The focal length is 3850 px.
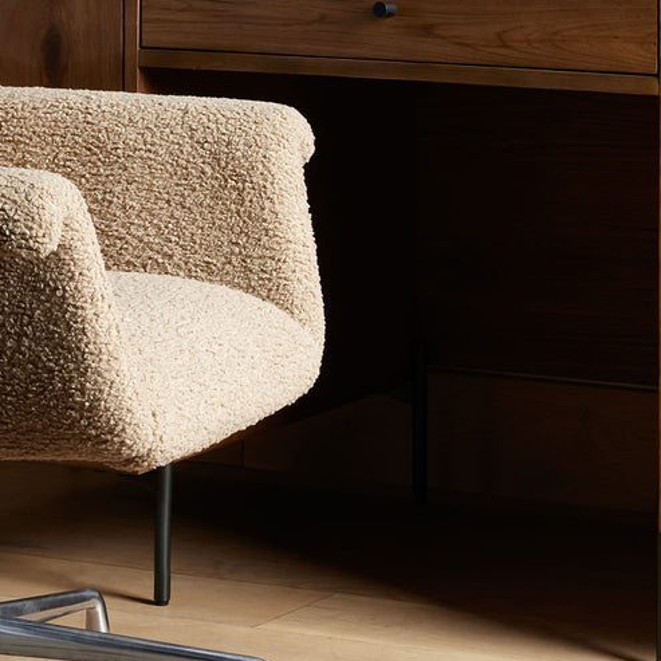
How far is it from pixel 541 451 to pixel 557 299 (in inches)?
7.9

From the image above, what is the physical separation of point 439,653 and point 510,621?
214 mm

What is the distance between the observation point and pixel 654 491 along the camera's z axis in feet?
15.7

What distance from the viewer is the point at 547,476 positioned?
4939 millimetres

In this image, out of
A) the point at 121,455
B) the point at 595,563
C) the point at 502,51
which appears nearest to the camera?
the point at 121,455

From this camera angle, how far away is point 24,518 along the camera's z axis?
484cm

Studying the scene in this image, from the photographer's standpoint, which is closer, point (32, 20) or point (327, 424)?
point (32, 20)

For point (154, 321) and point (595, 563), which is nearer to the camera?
point (154, 321)

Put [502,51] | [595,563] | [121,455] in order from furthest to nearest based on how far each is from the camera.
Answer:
[595,563]
[502,51]
[121,455]

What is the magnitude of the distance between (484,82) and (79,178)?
41cm

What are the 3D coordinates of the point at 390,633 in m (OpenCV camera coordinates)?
(0.06, 0.32, 4.11)

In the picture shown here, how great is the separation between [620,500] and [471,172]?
1.51 ft

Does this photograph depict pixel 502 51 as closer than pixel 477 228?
Yes

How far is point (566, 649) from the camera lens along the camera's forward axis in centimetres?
404

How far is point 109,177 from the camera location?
12.3 feet

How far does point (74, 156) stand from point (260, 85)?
2.13 ft

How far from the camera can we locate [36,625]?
136 inches

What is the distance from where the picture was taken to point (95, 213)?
3.77m

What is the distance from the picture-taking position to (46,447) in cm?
307

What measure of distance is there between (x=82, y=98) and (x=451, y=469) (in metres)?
1.33

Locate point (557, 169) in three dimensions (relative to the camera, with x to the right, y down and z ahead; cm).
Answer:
(28, -20, 484)

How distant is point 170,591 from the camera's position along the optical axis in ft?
14.3

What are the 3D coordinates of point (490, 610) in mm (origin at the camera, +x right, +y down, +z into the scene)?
(176, 310, 4265)
